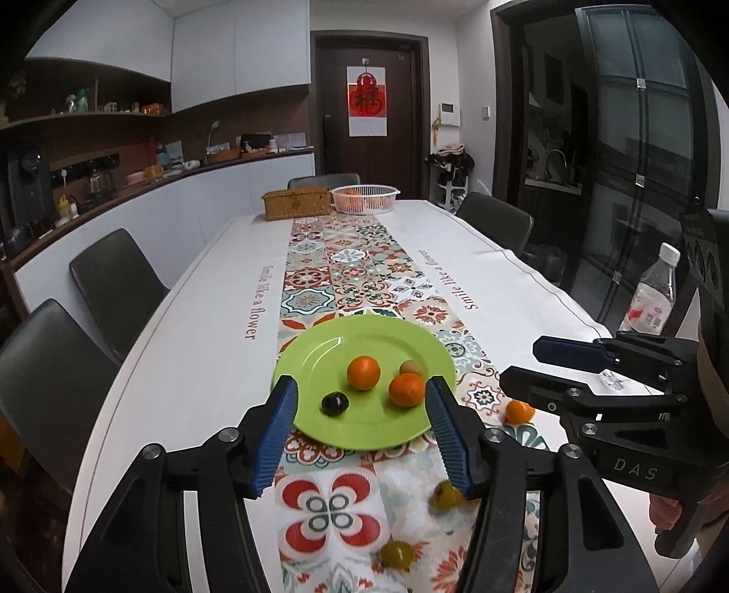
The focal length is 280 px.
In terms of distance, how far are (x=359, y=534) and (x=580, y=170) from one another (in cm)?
358.2

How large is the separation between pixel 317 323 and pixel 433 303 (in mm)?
203

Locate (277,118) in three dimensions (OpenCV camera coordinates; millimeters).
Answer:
(-629, -1438, 1687)

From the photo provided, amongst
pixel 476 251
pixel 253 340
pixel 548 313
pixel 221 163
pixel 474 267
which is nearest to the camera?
pixel 253 340

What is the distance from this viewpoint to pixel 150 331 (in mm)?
428

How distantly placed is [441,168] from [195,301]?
6.903 ft

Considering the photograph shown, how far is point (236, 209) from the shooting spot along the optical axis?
5.824 feet

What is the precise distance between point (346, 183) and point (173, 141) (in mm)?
1624

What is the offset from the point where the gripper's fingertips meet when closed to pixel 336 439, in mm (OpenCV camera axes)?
(-23, 91, 120)

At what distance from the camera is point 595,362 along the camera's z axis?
4.96 inches

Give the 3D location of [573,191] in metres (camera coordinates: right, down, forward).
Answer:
(1.930, -1.078, 1.835)

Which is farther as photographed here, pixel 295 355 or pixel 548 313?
pixel 548 313

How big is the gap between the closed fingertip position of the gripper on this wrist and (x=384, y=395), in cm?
19.5

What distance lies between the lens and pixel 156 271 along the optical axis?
3.645 feet

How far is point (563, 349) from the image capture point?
0.473ft

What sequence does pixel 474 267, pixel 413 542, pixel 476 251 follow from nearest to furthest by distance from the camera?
pixel 413 542, pixel 474 267, pixel 476 251

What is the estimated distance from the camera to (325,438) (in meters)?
0.251

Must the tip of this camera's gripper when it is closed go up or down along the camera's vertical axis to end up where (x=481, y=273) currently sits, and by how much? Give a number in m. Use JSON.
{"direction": "up", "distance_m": 0.115}

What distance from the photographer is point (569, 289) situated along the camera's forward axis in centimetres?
127.1

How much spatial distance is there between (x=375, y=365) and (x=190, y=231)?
177.5 cm

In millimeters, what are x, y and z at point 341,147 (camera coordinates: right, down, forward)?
(-166, -1372, 2079)

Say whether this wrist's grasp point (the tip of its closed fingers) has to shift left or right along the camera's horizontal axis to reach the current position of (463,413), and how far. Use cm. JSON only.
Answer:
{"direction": "right", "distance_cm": 3.8}

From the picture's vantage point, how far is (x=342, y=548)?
0.173 m

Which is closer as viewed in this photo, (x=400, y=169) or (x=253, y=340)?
(x=253, y=340)

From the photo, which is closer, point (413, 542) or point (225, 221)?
point (413, 542)

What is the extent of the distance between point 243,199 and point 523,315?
1895mm

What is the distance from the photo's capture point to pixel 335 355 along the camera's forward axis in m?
0.369
